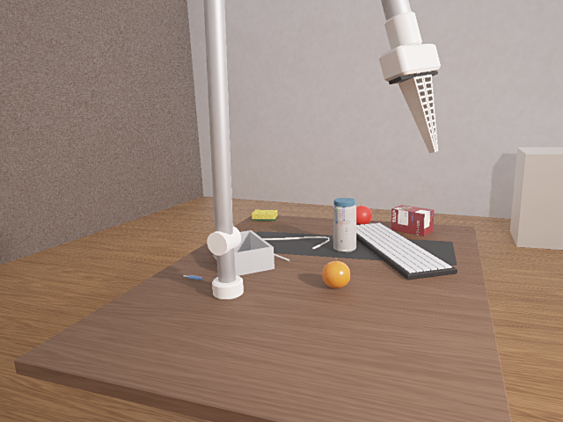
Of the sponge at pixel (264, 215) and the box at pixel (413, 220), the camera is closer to the box.
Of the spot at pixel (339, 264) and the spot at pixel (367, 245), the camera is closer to the spot at pixel (339, 264).
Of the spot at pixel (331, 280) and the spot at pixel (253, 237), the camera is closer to the spot at pixel (331, 280).
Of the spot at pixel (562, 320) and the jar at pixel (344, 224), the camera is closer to the jar at pixel (344, 224).
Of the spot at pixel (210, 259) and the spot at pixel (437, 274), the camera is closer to the spot at pixel (437, 274).
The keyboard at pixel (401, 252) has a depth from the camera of 117 cm.
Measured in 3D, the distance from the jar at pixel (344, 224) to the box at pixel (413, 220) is 28 cm.
